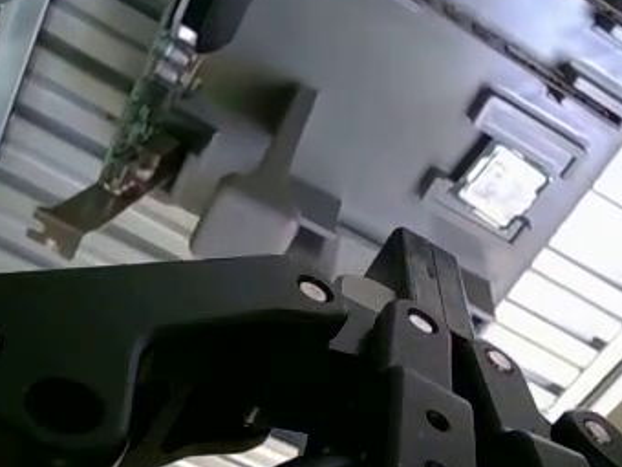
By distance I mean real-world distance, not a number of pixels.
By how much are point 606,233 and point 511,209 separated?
62mm

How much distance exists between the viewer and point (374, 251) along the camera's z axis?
37.3cm

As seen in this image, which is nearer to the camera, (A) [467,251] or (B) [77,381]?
(B) [77,381]

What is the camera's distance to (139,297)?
9.1 cm

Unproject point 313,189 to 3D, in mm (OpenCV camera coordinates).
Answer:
(2, -22, 373)

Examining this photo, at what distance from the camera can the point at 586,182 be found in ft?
1.18

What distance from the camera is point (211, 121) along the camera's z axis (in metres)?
0.36

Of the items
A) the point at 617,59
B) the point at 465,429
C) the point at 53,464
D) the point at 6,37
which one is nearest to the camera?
the point at 53,464

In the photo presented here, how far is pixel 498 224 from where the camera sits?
0.36 m

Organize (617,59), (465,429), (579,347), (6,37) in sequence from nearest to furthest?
(465,429)
(617,59)
(6,37)
(579,347)

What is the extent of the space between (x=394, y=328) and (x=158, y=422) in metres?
0.04

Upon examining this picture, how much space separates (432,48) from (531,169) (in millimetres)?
75

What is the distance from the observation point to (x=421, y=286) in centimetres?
13.8

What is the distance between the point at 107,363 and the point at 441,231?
12.38 inches

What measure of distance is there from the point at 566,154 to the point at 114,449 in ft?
1.04

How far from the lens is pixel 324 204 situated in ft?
1.20

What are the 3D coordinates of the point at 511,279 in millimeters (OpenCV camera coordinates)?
(110, 25, 389)

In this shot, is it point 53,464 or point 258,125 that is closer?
point 53,464

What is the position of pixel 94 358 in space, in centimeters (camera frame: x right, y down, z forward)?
(-2.3, 1.3, 7.8)

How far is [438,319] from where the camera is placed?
12.1cm

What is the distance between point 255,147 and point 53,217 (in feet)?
0.41

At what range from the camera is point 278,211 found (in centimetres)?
23.7

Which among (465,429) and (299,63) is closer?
(465,429)
